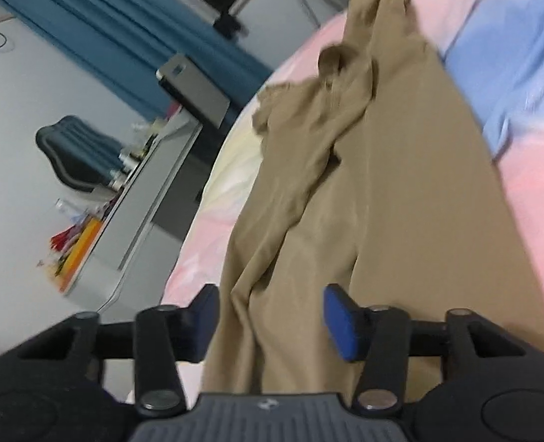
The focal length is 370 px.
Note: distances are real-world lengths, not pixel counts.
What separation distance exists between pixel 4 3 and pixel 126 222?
183.5 cm

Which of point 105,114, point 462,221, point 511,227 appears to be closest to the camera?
point 511,227

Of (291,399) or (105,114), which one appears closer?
(291,399)

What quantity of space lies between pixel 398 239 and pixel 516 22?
0.219 metres

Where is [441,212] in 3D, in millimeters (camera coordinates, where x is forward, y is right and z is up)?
(203, 100, 5)

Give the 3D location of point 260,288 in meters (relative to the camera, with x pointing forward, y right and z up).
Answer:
(0.323, -0.010, -0.059)

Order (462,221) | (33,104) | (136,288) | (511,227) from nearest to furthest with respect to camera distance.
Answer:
(511,227) → (462,221) → (136,288) → (33,104)

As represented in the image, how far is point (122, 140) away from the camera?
1.914 metres

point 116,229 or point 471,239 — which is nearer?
point 471,239

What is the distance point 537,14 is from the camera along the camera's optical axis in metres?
0.209

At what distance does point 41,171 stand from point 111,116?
56.9 centimetres

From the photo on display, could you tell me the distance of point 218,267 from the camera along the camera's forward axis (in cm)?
46.7

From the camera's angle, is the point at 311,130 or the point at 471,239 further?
the point at 311,130

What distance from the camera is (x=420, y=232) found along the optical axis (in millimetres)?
209

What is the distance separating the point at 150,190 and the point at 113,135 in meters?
0.661

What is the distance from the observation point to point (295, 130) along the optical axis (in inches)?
17.38

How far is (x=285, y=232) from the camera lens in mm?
337

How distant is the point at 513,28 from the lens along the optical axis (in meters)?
0.231

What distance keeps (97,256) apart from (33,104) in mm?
1081

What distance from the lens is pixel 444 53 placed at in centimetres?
29.9

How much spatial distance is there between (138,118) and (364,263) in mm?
2117

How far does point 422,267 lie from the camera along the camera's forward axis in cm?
19.5

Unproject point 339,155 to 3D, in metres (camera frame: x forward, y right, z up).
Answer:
(0.336, 0.063, 0.061)
